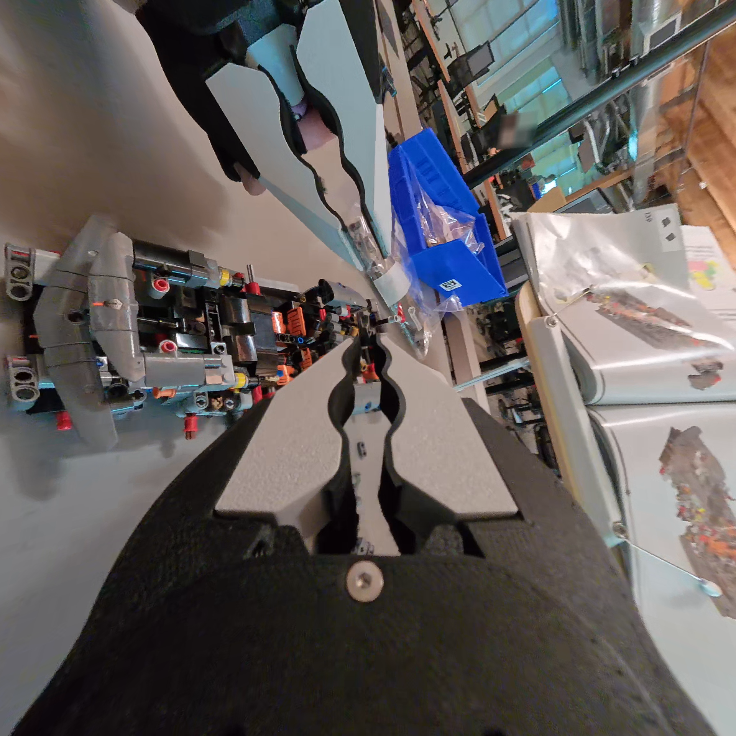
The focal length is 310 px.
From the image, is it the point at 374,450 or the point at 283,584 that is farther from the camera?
the point at 374,450

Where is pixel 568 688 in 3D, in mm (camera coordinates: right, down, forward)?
(26, 41, 40)

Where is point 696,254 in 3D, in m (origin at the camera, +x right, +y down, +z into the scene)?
(0.425, -0.146, 0.399)

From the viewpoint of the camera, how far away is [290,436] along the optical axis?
81 mm

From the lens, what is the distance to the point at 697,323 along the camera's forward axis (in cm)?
32.7

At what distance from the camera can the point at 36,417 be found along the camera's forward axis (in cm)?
13.6

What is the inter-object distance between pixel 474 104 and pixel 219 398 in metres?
6.52

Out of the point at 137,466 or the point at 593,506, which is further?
the point at 593,506

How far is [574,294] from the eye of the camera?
34.8 cm

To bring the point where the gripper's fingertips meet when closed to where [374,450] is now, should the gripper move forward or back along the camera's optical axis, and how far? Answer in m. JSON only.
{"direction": "forward", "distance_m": 0.165}

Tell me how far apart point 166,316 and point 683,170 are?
771.6cm

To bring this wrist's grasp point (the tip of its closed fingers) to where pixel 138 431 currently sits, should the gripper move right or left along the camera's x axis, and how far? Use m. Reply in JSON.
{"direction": "left", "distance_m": 0.123}

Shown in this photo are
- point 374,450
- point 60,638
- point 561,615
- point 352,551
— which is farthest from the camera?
point 374,450

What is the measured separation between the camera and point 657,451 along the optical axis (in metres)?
0.27

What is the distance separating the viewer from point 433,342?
20.74 inches

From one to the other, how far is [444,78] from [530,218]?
4346 mm

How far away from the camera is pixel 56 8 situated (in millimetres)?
192

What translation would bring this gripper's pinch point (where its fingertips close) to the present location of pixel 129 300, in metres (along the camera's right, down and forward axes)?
(-0.102, -0.014, -0.020)

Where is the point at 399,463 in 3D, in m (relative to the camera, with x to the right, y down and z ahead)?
(0.008, 0.023, 0.074)

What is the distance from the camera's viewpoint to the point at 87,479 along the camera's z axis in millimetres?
143

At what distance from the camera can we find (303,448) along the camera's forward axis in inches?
3.04

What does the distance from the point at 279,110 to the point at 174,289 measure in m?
0.11

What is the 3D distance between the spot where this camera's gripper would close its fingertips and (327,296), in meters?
0.12

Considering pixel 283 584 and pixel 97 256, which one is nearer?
pixel 283 584

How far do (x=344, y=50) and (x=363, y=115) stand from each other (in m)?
0.02

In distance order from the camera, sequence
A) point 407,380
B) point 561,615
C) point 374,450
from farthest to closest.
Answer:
point 374,450 → point 407,380 → point 561,615

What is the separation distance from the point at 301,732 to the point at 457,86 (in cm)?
603.0
